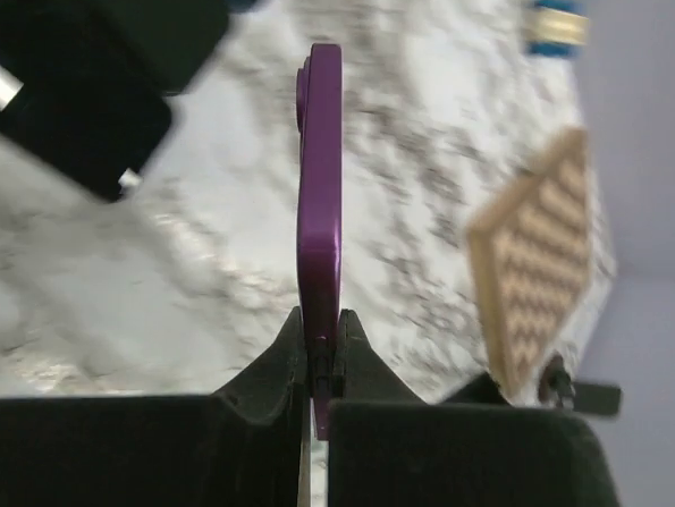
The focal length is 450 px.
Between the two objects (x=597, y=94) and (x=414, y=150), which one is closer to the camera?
(x=414, y=150)

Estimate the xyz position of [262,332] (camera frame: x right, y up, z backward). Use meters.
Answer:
(-0.057, -0.061, -0.338)

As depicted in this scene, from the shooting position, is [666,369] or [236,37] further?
[666,369]

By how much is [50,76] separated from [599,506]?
269 mm

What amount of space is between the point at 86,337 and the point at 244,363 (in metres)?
0.112

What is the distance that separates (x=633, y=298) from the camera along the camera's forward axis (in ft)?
3.039

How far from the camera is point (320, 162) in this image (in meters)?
0.088

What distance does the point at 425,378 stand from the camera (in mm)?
506

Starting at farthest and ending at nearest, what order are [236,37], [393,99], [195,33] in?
[393,99]
[236,37]
[195,33]

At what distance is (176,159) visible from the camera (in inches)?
10.73

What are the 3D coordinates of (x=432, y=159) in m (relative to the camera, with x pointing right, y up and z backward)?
(0.095, 0.094, -0.444)

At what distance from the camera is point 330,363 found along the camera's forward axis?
9.9cm

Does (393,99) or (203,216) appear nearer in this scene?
(203,216)

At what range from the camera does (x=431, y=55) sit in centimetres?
41.5

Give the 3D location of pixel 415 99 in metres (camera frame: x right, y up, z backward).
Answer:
(0.072, 0.142, -0.411)

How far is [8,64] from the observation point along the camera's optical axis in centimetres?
21.0

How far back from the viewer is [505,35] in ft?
1.625

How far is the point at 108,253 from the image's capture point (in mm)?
255

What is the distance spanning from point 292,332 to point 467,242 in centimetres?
42.3

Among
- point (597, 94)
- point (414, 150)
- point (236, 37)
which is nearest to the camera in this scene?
point (236, 37)

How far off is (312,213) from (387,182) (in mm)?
330

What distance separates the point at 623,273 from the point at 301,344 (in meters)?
1.075

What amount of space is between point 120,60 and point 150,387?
195mm
